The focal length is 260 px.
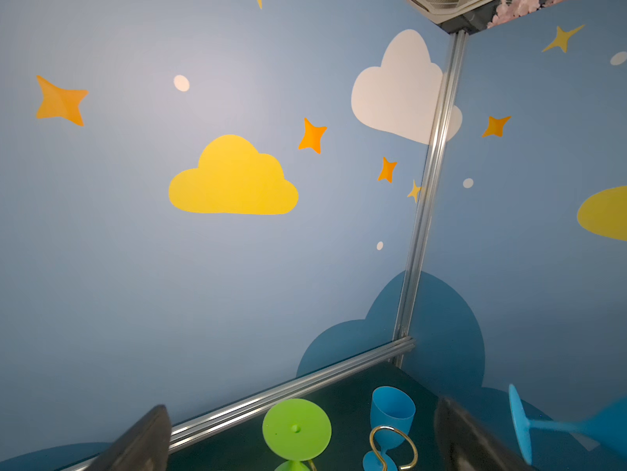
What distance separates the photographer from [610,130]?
564 mm

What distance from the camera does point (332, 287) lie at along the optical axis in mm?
701

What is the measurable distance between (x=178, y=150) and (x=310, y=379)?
58.2 centimetres

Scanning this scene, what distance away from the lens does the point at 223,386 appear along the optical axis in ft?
1.827

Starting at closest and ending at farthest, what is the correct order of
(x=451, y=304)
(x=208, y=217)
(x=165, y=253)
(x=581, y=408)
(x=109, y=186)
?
(x=109, y=186)
(x=165, y=253)
(x=208, y=217)
(x=581, y=408)
(x=451, y=304)

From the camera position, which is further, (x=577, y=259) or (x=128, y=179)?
(x=577, y=259)

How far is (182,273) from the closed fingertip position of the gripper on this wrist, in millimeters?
441

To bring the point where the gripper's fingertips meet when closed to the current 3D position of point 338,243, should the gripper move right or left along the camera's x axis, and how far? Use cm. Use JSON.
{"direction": "right", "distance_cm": 6.7}

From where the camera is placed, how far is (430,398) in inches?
30.19

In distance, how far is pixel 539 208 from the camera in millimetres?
644

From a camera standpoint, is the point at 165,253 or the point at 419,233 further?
the point at 419,233

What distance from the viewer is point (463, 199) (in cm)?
77.2

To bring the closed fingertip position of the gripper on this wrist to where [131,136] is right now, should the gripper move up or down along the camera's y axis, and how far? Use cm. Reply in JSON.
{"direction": "up", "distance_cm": 19.2}

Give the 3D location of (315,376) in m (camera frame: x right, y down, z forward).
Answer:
(0.004, 0.357, 0.685)

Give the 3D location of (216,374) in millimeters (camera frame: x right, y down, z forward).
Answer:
(-211, 282, 541)

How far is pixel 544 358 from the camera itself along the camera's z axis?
0.633 m

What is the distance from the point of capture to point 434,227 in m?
0.837

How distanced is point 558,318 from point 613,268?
5.31 inches

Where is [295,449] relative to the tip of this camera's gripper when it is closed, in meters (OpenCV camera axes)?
(-0.013, 0.143, 0.162)

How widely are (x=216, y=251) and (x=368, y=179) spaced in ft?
1.351

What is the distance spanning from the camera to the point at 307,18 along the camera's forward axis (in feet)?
1.694

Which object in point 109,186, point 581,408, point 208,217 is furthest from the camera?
point 581,408

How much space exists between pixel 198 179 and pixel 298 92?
0.250m

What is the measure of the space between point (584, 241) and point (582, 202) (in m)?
0.075

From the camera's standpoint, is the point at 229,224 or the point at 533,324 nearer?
the point at 229,224

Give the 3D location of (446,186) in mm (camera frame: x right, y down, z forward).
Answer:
(383, -127, 808)

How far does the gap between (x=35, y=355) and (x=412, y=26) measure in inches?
36.86
